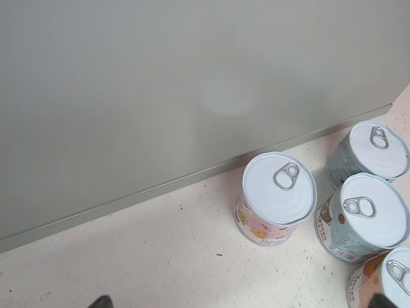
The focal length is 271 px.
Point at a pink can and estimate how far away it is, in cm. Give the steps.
Pixel: (277, 201)
Edges: (241, 191), (313, 209)
Span in the image = √((313 − 241)² + (209 − 191)²) = 74 px
Real span ≈ 7.2 cm
Depth = focal length × real span / span in the image = 271 × 7.2 / 74 = 26.4 cm
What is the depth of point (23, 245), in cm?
25.2
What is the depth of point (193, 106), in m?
0.216
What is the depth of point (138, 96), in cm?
18.2
